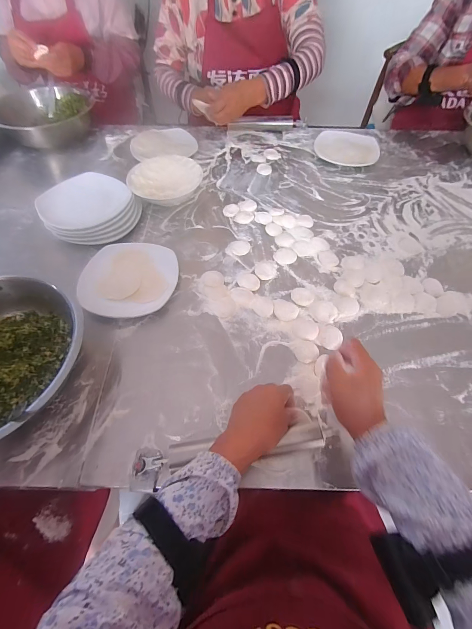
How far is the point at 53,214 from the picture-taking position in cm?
60.1

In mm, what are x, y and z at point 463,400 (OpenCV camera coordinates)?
(350, 133, 444)

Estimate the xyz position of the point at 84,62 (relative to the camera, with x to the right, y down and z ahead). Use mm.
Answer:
(-463, -770, 884)

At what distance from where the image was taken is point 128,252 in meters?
0.587

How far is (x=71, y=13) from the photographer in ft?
2.780

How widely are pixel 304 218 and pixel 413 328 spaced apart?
325mm

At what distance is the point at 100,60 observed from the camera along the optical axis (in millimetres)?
909

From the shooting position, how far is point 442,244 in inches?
24.60

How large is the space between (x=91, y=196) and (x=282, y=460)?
2.054 ft

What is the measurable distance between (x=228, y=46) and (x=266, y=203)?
543 millimetres

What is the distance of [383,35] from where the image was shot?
1.516 metres

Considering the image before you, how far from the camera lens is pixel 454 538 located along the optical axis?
0.808 feet

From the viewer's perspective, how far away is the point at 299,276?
0.574m

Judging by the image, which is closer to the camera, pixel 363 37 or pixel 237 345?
pixel 237 345

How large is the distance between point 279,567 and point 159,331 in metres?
0.382

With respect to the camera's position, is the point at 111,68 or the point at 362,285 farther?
the point at 111,68

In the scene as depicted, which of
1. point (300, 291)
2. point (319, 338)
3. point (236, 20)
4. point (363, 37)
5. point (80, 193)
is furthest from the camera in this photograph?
point (363, 37)

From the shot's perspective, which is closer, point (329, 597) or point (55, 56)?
point (329, 597)

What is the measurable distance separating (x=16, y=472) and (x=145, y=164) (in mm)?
665

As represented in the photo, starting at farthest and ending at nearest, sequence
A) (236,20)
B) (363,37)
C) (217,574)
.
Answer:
(363,37) > (236,20) > (217,574)

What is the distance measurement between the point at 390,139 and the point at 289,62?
0.371 meters

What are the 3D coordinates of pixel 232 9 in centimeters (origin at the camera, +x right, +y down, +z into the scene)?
(-1.0, -82.9, 78.5)

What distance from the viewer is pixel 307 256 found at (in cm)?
60.2
